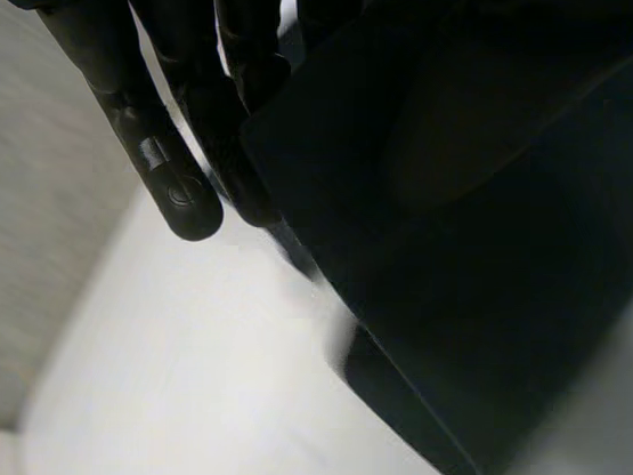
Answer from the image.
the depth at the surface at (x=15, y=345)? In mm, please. 677
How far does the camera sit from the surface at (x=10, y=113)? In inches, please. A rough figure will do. 24
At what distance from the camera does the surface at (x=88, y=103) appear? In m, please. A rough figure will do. 0.67
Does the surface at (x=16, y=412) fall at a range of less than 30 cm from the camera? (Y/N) N.
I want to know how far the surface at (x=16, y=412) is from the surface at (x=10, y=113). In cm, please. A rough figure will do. 46
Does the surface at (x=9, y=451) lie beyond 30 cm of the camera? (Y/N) Y.
